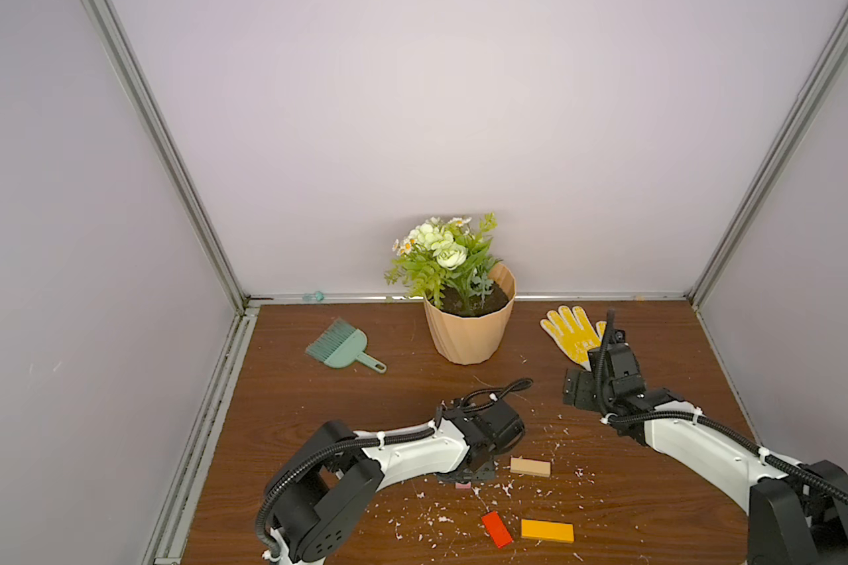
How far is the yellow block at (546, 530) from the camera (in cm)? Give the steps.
Edge pixels: (520, 526), (573, 533)
Real size ≈ 9.3 cm
Size in the image = sqrt((573 - 520)^2 + (533 - 526)^2) = 53 px
Focal length ≈ 480 px
Distance from the camera = focal length * real size / size in the image = 480 * 9.3 / 53 = 84.2 cm
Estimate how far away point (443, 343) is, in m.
1.051
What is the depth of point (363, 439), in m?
0.546
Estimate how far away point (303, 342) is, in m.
1.140
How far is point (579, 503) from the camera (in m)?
0.896
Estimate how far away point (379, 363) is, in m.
1.102
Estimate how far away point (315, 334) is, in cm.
115.6
